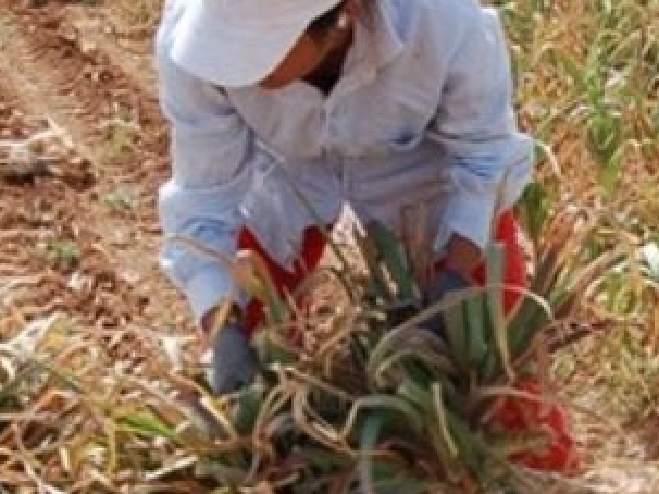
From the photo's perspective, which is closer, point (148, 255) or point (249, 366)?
point (249, 366)

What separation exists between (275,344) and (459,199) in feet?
1.14

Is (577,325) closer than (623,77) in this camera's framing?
Yes

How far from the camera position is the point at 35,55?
21.9 ft

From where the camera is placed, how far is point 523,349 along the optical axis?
2.25 m

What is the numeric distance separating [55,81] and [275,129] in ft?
13.5

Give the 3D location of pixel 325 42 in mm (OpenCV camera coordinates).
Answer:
(-6, -264, 2079)

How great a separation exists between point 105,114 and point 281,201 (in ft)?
11.2

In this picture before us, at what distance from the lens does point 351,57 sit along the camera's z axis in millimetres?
2189

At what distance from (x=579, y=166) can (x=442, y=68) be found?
6.53 feet

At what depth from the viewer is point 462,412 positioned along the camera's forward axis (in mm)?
2157

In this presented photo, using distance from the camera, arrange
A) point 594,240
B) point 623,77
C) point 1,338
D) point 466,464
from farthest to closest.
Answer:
point 623,77, point 594,240, point 1,338, point 466,464

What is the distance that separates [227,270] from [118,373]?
219 mm

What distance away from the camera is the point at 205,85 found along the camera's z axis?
224 cm

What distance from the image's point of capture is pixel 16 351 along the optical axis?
2356 mm

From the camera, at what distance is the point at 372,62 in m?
2.19

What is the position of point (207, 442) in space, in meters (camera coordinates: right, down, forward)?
(-0.16, 0.26, 2.10)

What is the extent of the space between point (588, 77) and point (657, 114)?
0.22 metres

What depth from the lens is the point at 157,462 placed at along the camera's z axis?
2177 mm

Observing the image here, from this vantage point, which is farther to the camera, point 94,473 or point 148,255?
point 148,255

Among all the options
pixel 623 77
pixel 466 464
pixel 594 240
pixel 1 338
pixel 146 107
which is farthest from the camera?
pixel 146 107

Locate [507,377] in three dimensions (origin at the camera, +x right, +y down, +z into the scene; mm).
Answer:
(241, 177, 2173)

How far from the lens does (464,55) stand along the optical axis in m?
2.23
